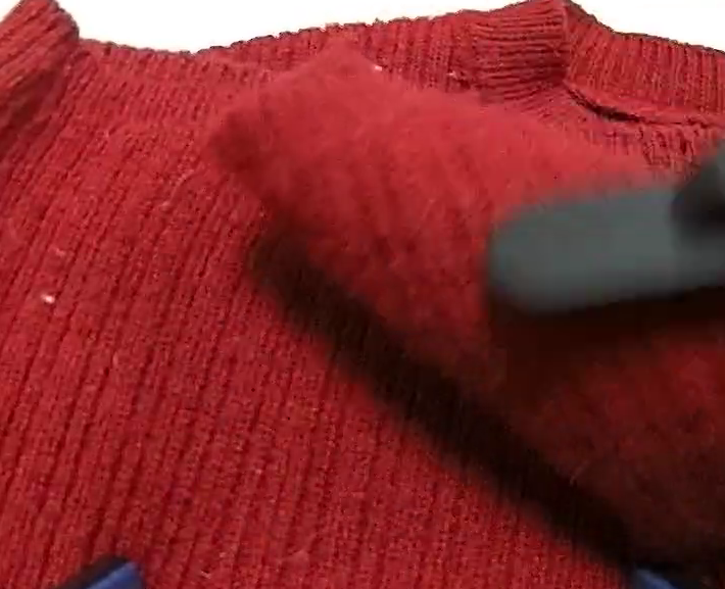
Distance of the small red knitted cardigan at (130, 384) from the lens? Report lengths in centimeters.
14.0
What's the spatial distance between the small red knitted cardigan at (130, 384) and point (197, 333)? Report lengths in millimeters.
17
